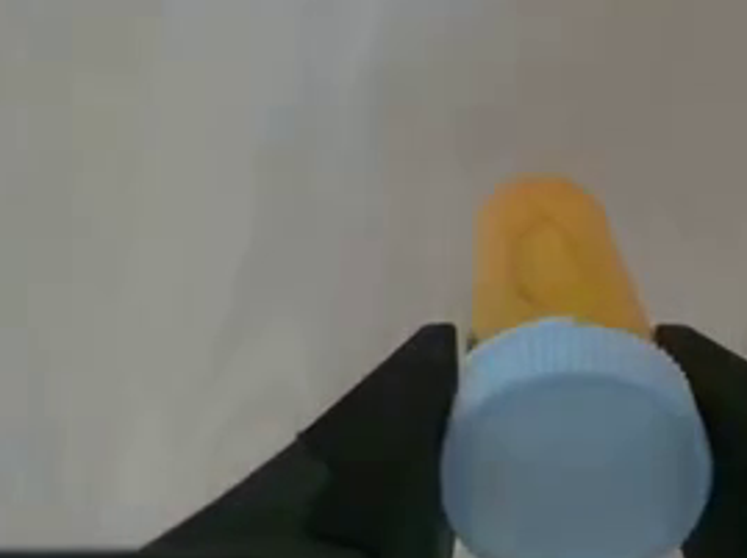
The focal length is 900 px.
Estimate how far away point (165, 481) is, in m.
0.217
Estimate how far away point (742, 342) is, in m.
0.200
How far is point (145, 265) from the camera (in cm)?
20.3
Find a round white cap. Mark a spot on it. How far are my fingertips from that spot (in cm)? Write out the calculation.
Where the fingertips would meet: at (562, 371), depth ~ 11.0 cm
Round white cap: at (573, 453), depth ~ 8.1 cm
Forward = object depth - fingertip depth = 8.1 - 11.0 = -2.9 cm
Right of the fingertips ~ -0.2 cm
Down from the fingertips ~ 0.2 cm
Distance = sqrt(forward**2 + right**2 + down**2) = sqrt((-2.9)**2 + (-0.2)**2 + 0.2**2) = 2.9 cm
